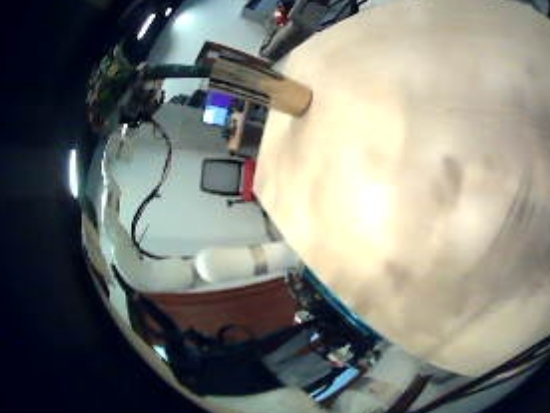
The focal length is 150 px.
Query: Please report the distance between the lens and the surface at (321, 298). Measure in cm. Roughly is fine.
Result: I'd estimate 43 cm.
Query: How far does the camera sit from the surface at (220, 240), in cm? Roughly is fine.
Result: Close to 215 cm.
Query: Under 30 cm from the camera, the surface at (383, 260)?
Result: yes
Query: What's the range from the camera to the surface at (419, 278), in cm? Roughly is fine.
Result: Close to 12 cm.
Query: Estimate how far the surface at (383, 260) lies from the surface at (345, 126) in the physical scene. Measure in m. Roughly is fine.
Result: roughly 0.23 m
